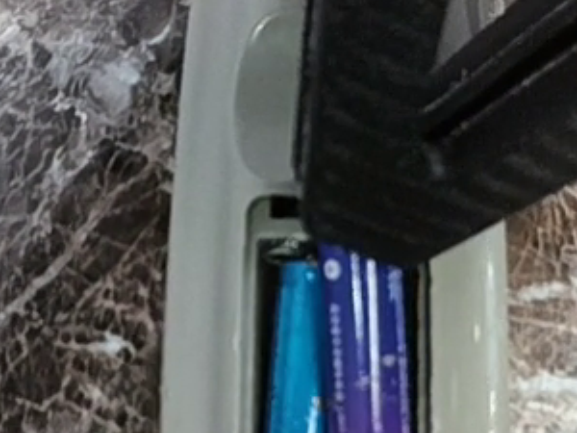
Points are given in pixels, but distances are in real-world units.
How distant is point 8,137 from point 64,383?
5.0 cm

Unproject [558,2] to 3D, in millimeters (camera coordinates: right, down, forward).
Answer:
(28, -23, 63)

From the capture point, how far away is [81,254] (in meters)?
0.114

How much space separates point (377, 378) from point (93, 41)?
0.089 m

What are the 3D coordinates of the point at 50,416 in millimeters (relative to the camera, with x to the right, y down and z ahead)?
(-41, 34, 105)

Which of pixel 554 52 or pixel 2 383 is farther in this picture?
pixel 2 383

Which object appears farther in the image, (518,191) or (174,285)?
(174,285)

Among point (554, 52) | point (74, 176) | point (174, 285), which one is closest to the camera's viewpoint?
point (554, 52)

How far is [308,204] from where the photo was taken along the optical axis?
0.068 meters

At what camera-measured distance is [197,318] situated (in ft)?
0.294

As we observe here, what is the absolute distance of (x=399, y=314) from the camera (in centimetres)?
8.6

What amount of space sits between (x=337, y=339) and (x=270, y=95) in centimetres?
3.7

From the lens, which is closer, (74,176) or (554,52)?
(554,52)

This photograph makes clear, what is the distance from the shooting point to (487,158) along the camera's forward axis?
6.1cm

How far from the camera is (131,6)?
131 mm

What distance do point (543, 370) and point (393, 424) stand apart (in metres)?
0.039

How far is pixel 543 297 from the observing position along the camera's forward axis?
109 mm

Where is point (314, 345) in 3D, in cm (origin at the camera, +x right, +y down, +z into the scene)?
(0.3, 1.7, 8.6)

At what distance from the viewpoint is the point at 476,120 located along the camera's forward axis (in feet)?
0.212

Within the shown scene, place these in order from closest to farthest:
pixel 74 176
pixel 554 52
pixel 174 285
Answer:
pixel 554 52, pixel 174 285, pixel 74 176

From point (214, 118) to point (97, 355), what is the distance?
4.5 cm

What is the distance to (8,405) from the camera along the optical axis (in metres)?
0.106

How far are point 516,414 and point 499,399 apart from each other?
2.4cm
